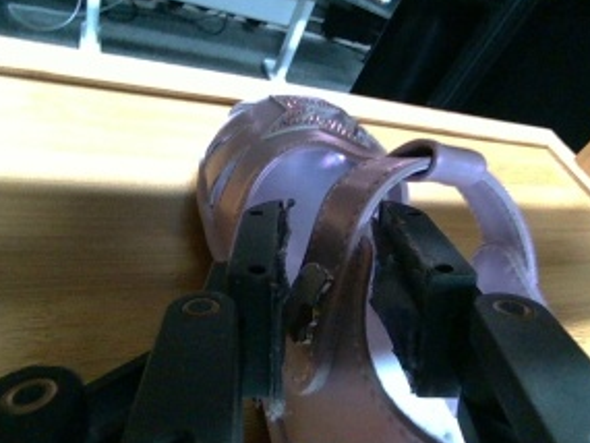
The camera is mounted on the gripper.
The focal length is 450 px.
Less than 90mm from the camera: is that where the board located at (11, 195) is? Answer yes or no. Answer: no
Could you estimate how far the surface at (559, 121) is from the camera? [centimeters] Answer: I'd estimate 131.4cm.
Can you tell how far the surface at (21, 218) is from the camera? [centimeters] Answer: The surface at (21, 218) sits about 13.6cm away.
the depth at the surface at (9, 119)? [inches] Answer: Around 6.3in.
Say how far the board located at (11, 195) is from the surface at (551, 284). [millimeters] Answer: That's roughly 240mm.
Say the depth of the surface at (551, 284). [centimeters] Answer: Close to 22.8cm.
